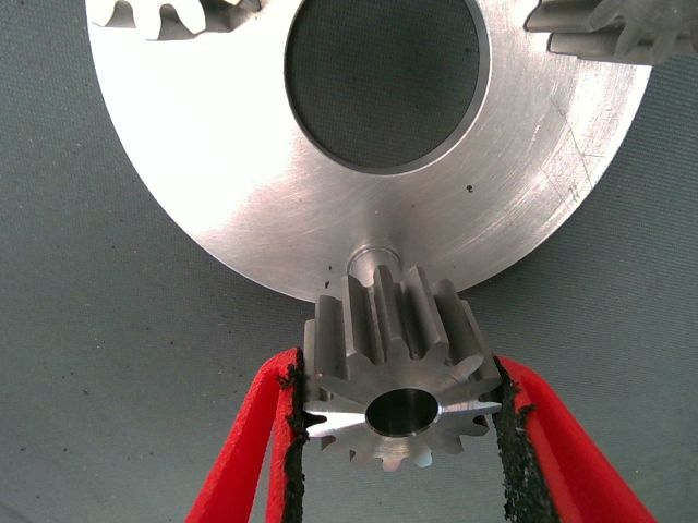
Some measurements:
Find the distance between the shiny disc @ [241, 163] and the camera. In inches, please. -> 4 inches
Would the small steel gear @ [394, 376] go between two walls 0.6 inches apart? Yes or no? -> no
